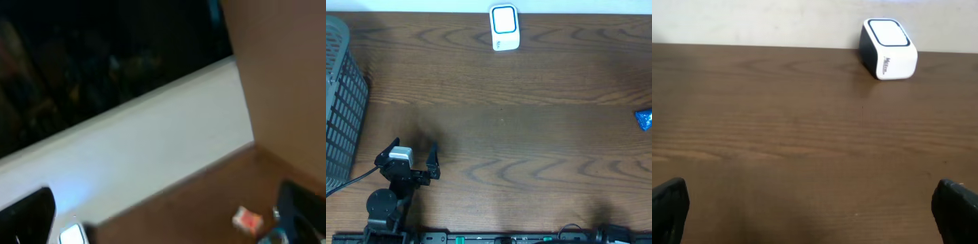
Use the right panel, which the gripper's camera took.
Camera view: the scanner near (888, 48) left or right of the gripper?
Right
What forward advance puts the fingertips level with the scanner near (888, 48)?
0.414 meters
